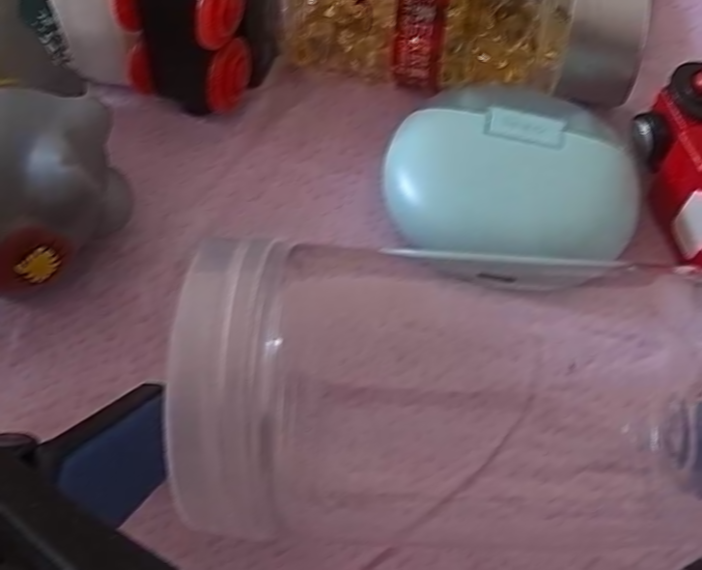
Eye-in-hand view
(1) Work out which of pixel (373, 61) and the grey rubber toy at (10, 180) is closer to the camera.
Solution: grey rubber toy at (10, 180)
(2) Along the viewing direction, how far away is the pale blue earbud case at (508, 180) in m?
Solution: 0.163
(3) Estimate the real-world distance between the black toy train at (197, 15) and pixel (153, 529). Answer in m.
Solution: 0.110
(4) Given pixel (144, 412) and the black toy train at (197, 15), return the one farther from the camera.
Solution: black toy train at (197, 15)
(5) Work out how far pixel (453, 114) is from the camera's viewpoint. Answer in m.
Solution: 0.172
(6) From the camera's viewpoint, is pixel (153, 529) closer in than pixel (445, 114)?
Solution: Yes.
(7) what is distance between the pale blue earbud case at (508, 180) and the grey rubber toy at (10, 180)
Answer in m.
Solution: 0.104
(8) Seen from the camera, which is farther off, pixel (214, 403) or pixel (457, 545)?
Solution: pixel (457, 545)
